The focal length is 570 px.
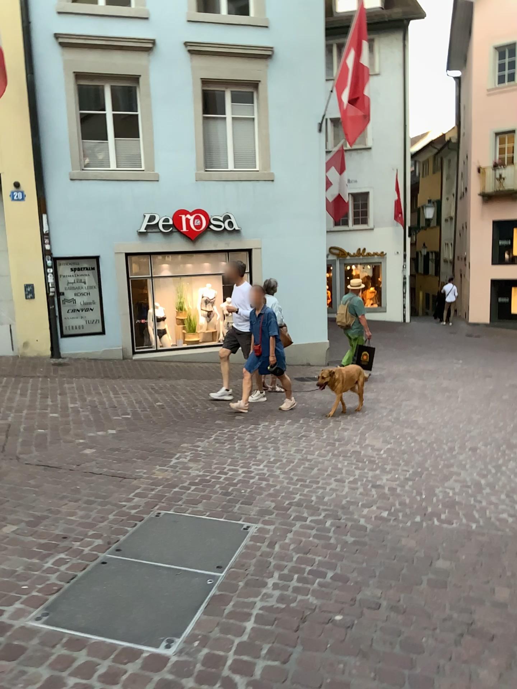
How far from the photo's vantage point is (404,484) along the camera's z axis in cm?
427

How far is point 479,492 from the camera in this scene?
4.21 m

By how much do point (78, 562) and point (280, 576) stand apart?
3.23 feet

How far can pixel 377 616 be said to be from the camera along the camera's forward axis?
248 centimetres

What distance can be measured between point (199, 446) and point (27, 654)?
2.81 meters

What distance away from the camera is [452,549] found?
3211 mm

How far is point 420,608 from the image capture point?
101 inches

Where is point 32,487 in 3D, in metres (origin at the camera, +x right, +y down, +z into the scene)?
(-1.45, 0.97, 3.70)

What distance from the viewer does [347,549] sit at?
3.12 m

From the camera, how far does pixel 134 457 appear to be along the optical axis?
445 centimetres

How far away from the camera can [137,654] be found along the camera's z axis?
2.13 metres

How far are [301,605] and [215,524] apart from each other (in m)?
0.92

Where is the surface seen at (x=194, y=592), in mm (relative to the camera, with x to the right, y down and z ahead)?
(-287, 1153, 2586)

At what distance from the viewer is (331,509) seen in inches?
146

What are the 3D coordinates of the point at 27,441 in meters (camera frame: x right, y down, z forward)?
(-1.88, 0.85, 4.66)
